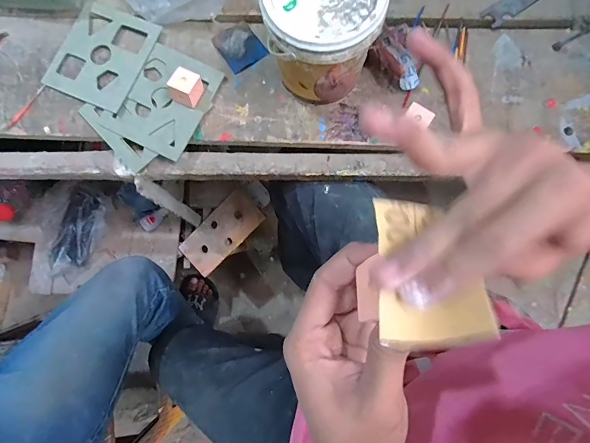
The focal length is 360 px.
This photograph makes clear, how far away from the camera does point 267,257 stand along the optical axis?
1.094m

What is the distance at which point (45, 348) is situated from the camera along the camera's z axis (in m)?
0.485

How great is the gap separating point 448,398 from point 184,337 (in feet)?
1.544

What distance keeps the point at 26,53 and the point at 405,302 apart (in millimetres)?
610

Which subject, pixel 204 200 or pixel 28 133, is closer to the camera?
pixel 28 133

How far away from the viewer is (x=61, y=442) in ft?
1.492

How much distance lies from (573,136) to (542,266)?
0.387m

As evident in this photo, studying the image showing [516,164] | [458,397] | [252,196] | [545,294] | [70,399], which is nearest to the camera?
[516,164]

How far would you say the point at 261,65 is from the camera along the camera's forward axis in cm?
48.9

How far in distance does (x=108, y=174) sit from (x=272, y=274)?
671mm

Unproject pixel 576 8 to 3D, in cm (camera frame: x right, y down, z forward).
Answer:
(39.6, -29.8, 51.2)

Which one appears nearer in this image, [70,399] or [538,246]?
[538,246]

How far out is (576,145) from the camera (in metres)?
0.462

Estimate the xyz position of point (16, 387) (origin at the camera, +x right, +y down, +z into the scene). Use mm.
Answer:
(-370, 220, 462)

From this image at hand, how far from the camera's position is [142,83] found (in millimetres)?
481

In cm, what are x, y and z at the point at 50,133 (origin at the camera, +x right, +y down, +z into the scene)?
(-33.2, -11.9, 48.1)

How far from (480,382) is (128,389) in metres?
1.104

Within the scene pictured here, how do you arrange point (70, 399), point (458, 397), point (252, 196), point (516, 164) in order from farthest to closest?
1. point (252, 196)
2. point (70, 399)
3. point (458, 397)
4. point (516, 164)

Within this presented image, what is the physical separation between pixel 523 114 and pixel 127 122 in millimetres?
520

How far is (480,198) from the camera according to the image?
0.544 ft

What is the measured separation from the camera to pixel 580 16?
509mm

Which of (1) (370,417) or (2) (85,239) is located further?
(2) (85,239)

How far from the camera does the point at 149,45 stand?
1.609ft
